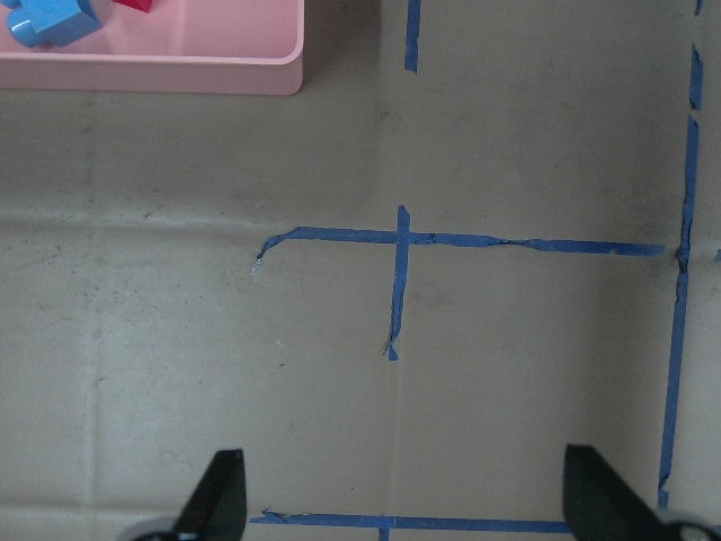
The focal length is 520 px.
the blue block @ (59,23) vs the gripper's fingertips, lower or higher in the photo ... Higher.
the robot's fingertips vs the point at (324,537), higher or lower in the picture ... Higher.
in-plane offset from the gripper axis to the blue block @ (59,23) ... Left by 9.1 inches and up by 8.3 inches.
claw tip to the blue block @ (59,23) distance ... 15.6 inches.
